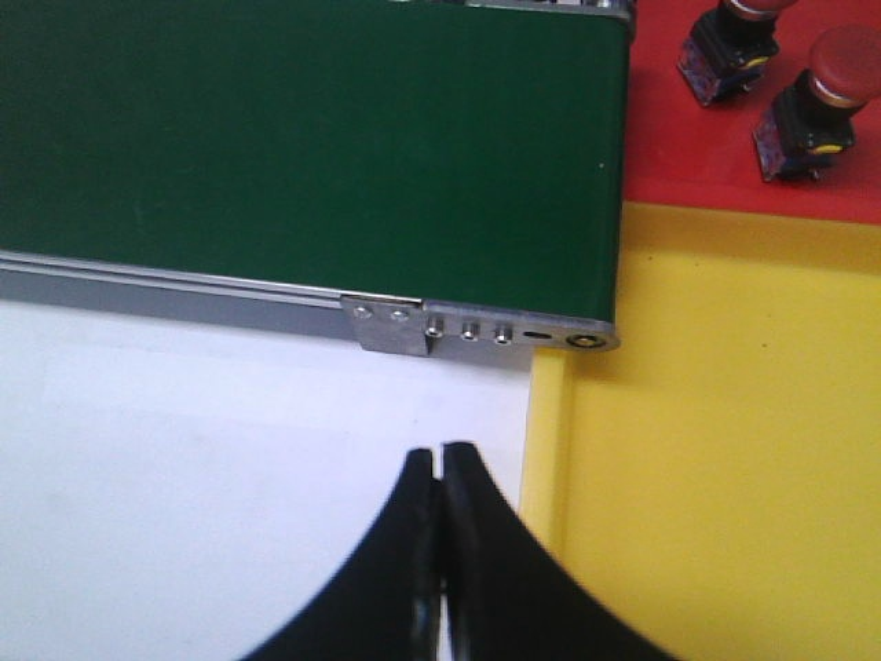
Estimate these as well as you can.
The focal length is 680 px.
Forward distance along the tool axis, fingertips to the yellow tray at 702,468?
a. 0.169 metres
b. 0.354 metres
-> a. 0.169 metres
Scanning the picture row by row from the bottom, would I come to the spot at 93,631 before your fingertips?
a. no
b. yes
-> b. yes
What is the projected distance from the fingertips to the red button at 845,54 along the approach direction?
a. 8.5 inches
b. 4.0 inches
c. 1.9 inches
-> a. 8.5 inches
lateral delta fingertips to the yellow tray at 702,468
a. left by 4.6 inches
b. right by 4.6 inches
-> b. right by 4.6 inches
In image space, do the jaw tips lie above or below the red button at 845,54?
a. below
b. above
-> a. below
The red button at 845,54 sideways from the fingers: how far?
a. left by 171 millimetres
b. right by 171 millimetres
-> b. right by 171 millimetres
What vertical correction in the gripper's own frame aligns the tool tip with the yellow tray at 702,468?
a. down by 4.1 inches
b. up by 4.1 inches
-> a. down by 4.1 inches
